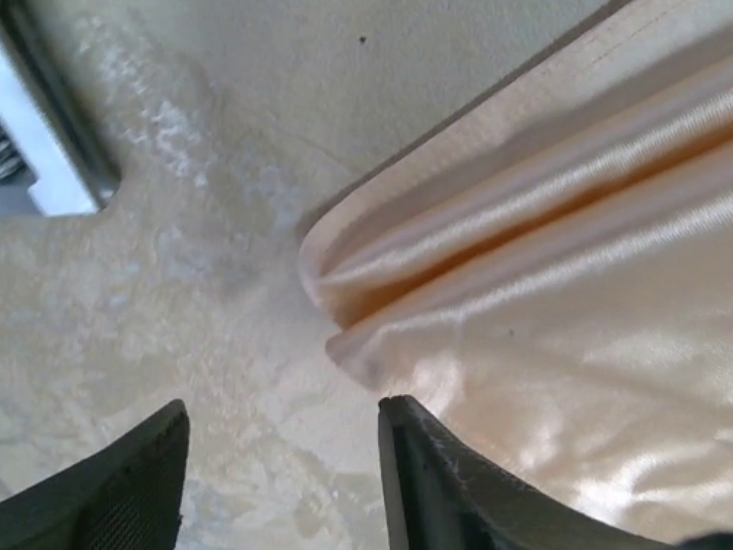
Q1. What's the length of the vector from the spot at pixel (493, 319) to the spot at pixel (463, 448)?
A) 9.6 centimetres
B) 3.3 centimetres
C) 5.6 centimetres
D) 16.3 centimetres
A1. C

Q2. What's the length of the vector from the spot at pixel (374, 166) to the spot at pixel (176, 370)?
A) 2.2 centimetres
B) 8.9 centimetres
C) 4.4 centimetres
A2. B

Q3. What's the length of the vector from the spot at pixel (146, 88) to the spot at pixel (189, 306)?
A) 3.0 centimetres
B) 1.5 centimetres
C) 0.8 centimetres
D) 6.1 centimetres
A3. D

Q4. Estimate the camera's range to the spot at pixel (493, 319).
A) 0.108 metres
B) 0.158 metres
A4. B

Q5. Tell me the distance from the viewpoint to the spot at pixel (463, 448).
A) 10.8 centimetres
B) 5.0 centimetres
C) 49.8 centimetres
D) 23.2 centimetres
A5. A

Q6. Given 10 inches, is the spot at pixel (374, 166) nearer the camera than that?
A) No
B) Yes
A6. B

